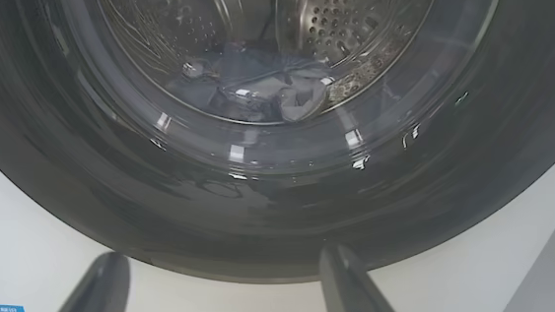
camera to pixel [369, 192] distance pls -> about 371 mm
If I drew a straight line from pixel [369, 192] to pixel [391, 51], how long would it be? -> about 112 mm
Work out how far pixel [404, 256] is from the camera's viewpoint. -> about 397 mm
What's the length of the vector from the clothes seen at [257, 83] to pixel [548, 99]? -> about 223 mm
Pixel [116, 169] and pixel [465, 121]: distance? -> about 253 mm
